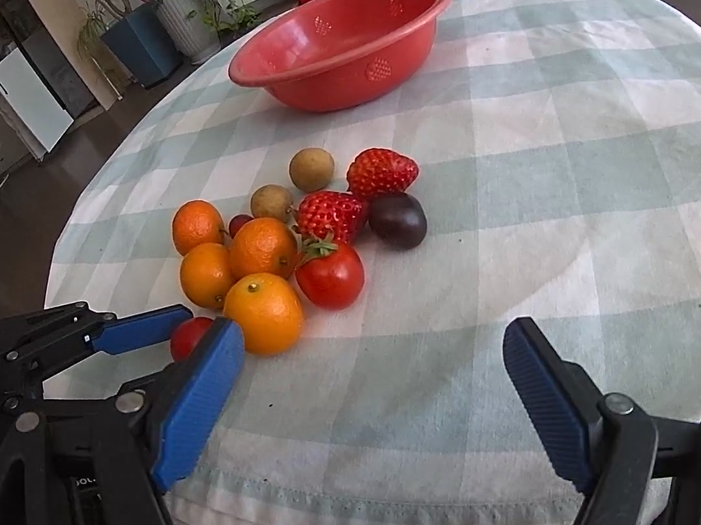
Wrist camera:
Question: Which horizontal direction in the frame leads the red fruit near (378, 172) to the orange fruit near (262, 304)?
Answer: left

Question: Depth from the camera, the orange fruit near (262, 304) as reference: is the bowl near (331, 71) closer or farther?
Answer: farther

Question: Starting from the bowl near (331, 71), which way in the image do you go to reach the orange fruit near (262, 304): up or down?
Answer: down

Question: Relative to the bowl near (331, 71), where is the red fruit near (378, 172) along the camera's left/right, up/down and forward/back axes? Measure in cm. Round it.
Answer: 3 right, 7 down and 5 back

Question: Is the red fruit near (378, 172) more than 1.3 centimetres wide? Yes or no?
Answer: yes

